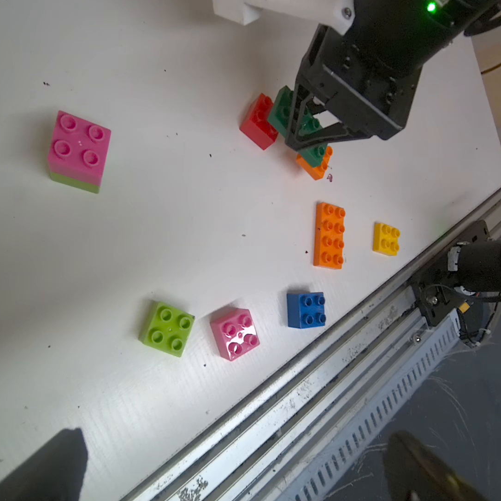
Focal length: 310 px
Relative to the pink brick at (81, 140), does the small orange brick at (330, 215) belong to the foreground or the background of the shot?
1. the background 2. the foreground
1
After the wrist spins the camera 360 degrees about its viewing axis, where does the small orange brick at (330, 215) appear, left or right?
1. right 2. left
1
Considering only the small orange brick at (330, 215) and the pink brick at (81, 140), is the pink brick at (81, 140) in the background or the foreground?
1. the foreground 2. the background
1
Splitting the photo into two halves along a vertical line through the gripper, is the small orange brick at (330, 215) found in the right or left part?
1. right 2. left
1
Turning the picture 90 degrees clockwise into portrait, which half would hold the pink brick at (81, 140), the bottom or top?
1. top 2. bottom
1
